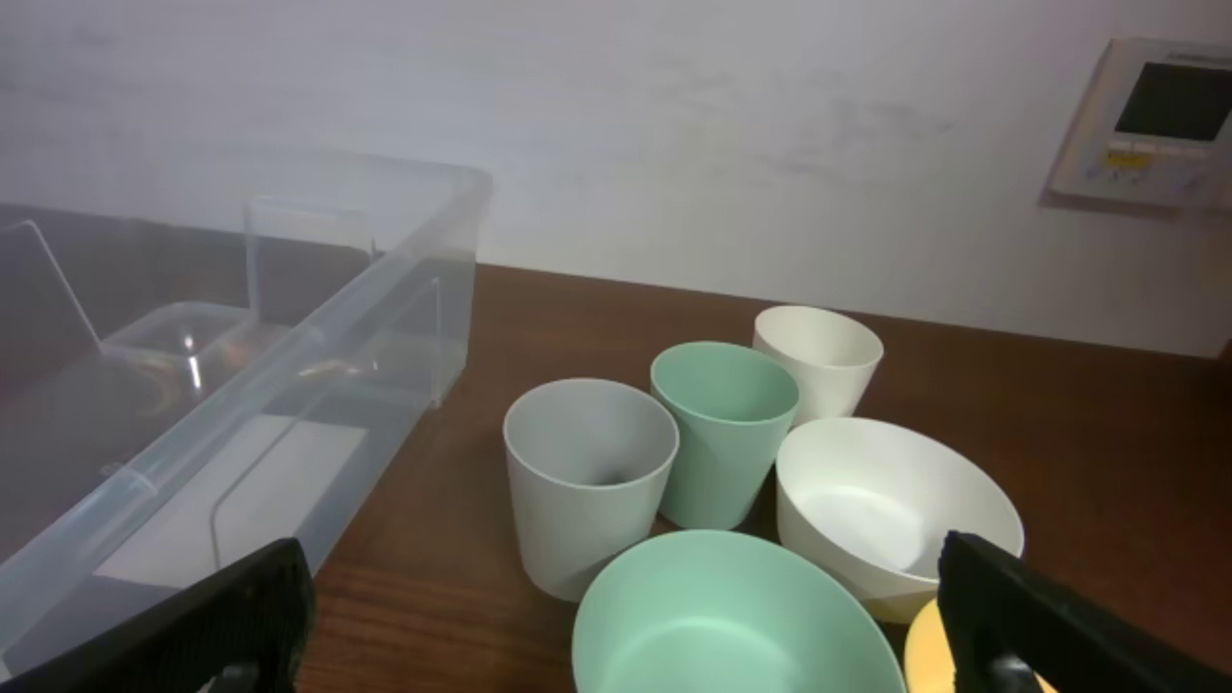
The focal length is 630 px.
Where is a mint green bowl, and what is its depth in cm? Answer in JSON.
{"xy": [713, 615], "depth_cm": 27.8}
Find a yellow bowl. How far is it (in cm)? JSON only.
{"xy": [926, 661], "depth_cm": 23.3}
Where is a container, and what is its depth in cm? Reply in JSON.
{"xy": [237, 280], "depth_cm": 47.5}
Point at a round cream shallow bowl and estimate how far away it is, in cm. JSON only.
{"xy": [878, 489], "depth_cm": 36.7}
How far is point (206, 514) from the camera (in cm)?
20.4
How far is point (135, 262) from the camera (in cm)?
45.0
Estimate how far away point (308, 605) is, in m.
0.096
